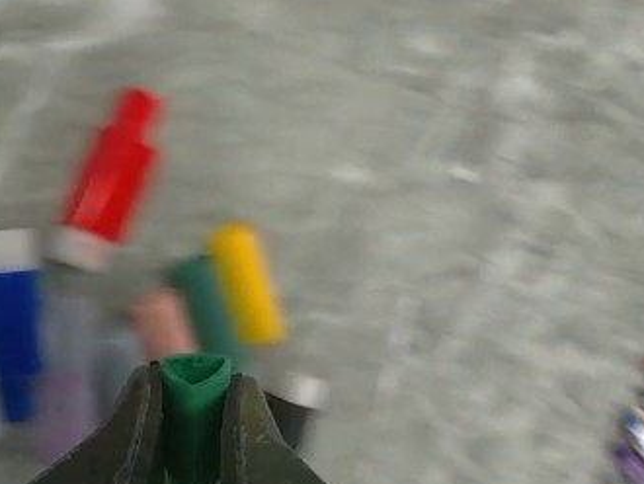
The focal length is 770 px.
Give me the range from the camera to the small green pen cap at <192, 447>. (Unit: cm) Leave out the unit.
12.9

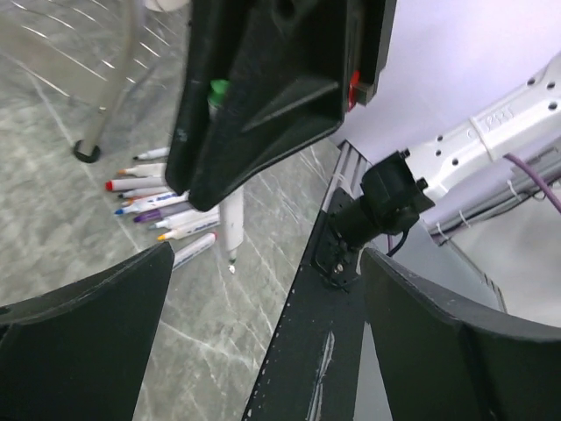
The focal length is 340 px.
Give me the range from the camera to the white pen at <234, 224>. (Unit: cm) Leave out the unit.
18.2

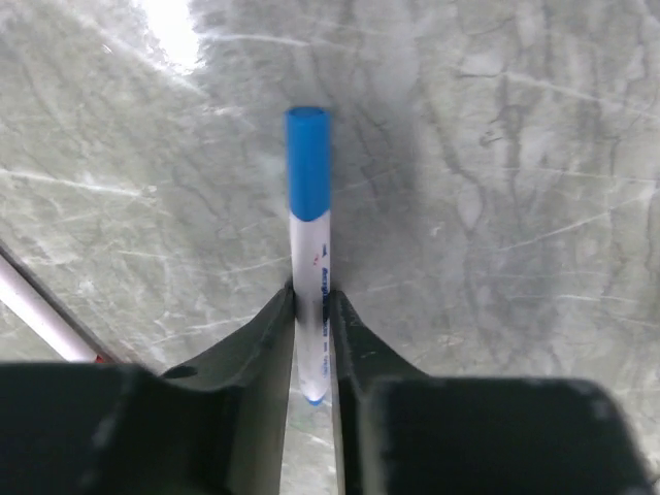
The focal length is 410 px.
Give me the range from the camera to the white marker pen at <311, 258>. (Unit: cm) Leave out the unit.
13.0

